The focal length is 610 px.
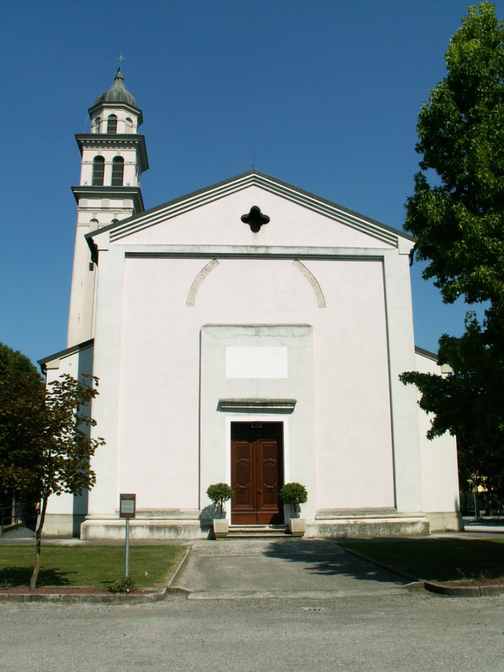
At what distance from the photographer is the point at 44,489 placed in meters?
10.3

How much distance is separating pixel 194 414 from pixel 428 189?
32.3 feet

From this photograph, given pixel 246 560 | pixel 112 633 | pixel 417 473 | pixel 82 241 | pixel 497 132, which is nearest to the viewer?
pixel 112 633

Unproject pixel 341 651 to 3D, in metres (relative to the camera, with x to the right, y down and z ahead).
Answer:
(1.02, 3.58, 6.88)

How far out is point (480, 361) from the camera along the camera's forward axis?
1062cm

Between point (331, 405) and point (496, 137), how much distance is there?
32.4 ft

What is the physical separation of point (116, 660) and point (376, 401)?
13752mm

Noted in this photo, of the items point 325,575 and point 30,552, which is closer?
point 325,575

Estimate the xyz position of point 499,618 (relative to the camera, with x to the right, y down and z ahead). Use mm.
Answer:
(3390, 3877, 8312)

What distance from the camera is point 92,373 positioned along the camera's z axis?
64.0ft

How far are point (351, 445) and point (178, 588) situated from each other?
372 inches

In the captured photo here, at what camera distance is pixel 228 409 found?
18641mm

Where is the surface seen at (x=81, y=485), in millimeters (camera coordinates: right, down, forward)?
(-2990, 2622, 10594)

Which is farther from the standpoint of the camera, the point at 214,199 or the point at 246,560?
the point at 214,199

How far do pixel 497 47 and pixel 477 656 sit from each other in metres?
11.3

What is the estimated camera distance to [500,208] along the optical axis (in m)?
11.4

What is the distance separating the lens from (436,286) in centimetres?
1271

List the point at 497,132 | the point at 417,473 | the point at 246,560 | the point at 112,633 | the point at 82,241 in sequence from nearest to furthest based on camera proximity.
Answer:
1. the point at 112,633
2. the point at 497,132
3. the point at 246,560
4. the point at 417,473
5. the point at 82,241

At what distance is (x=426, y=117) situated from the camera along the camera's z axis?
1241 centimetres

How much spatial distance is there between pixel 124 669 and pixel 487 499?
53.1 meters

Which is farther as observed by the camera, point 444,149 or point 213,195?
point 213,195

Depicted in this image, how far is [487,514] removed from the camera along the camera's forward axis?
54.2m

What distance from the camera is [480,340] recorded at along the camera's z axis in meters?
10.9
